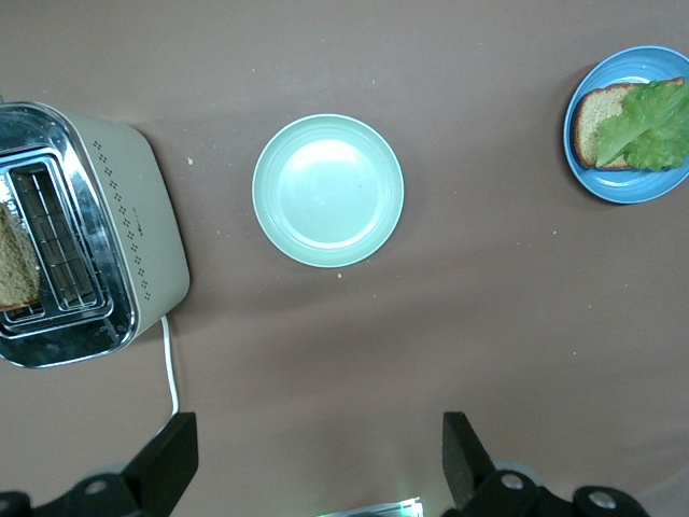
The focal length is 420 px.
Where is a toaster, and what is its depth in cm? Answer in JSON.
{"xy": [82, 187], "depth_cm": 38.3}
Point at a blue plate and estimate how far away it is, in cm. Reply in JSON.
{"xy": [640, 64], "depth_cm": 55.0}
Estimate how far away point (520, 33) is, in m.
0.541
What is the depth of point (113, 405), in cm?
62.1
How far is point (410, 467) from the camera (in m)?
0.664
